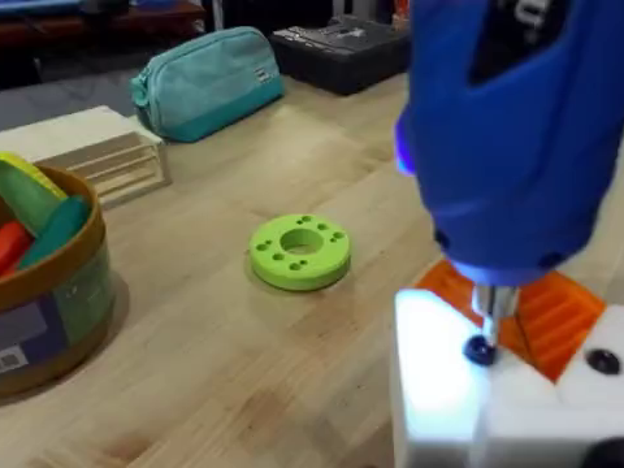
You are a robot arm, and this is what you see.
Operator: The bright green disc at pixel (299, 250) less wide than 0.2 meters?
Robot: yes
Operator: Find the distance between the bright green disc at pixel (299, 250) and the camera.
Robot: 0.435 meters
